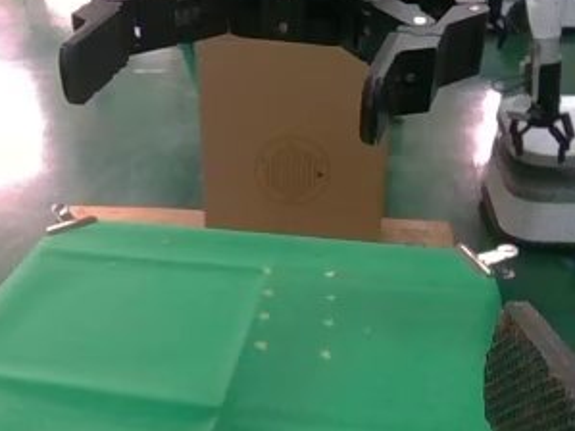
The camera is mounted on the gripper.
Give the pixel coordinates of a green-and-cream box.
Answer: I don't see any green-and-cream box in this image.
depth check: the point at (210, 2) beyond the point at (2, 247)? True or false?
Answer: False
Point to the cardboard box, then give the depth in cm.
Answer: (289, 164), 187 centimeters
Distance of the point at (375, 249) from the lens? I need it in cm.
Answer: 115 centimeters
